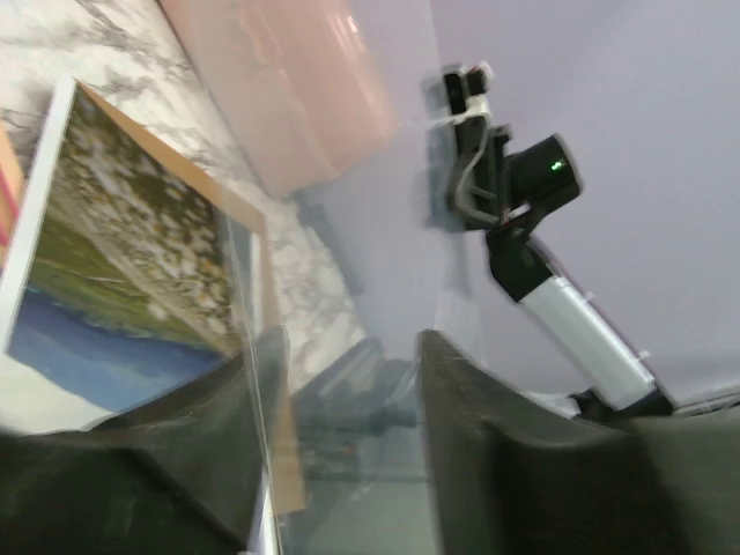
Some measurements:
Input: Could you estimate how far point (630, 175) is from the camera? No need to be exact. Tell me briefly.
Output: The camera sees point (630, 175) at a depth of 76 cm.
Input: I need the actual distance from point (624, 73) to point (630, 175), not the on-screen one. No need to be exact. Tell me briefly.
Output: The real-world distance between point (624, 73) and point (630, 175) is approximately 16 cm.
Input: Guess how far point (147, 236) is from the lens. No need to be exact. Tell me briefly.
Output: Point (147, 236) sits 44 cm from the camera.
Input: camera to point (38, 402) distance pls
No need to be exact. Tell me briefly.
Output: Relative to the camera, point (38, 402) sits at a depth of 29 cm.
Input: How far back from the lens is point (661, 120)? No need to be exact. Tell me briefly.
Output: Point (661, 120) has a depth from the camera of 72 cm.
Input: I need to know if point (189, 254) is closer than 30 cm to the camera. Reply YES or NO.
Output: NO
